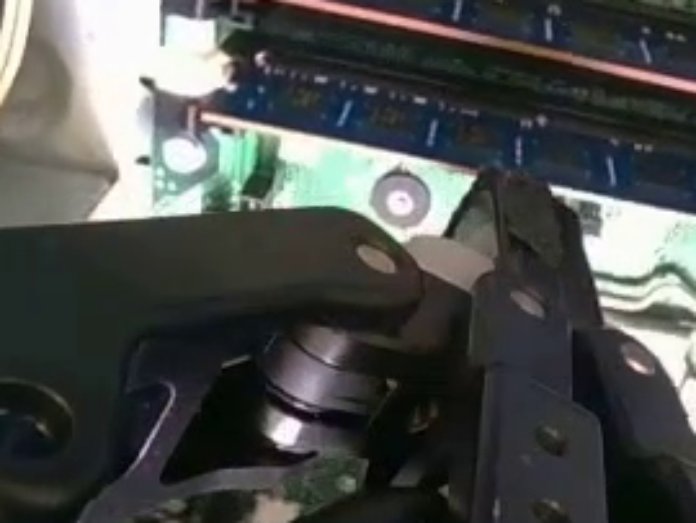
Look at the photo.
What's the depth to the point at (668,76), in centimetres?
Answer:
It's about 15.4 cm away.
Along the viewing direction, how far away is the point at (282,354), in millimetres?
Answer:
Close to 106 mm.
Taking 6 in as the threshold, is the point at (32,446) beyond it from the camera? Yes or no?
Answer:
no
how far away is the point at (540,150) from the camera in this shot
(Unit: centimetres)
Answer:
Around 17.3 cm.
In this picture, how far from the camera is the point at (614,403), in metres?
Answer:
The point at (614,403) sits about 0.107 m away.
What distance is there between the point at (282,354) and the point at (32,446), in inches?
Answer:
Close to 1.5 in.
